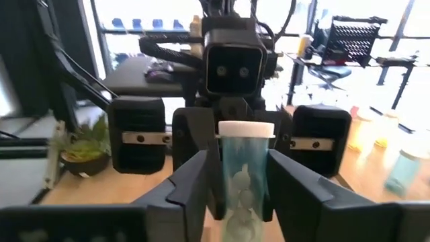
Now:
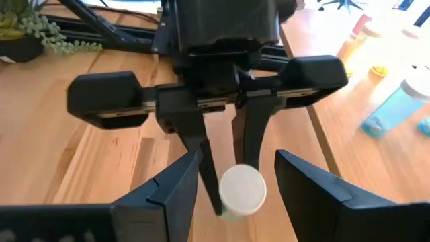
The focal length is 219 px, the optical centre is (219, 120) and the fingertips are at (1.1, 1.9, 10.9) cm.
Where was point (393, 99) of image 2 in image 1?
[400, 163]
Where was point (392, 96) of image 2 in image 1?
[398, 161]
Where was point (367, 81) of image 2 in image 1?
[376, 152]
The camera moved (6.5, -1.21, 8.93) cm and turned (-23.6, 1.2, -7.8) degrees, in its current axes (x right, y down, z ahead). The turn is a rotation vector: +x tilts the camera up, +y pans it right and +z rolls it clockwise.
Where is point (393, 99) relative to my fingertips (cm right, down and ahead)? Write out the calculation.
Match in image 1: (400, 163)
Lens distortion: small
Without the rotation = (400, 163) rotated by (23.6, -1.2, 7.8) degrees = (388, 95)
Shift in x = 388 - 393 = -5 px, too small to triangulate
Estimated depth ~ 19.5 cm
Right of the camera ~ 15.7 cm
Down from the camera ~ -1.9 cm
Offset = (right, down, depth) - fingertips = (15.7, -1.9, 19.5) - (1.1, 1.9, 10.9) = (14.6, -3.8, 8.6) cm
Between the fingers? no
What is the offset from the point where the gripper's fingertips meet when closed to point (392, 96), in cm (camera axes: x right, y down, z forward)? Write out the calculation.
Match in image 1: (398, 161)
Lens distortion: small
Without the rotation = (398, 161) rotated by (23.6, -1.2, 7.8) degrees = (387, 93)
Shift in x = 387 - 392 = -5 px, too small to triangulate
Estimated depth ~ 19.6 cm
Right of the camera ~ 15.7 cm
Down from the camera ~ -2.2 cm
Offset = (right, down, depth) - fingertips = (15.7, -2.2, 19.6) - (1.1, 1.9, 10.9) = (14.6, -4.1, 8.7) cm
Between the fingers? no
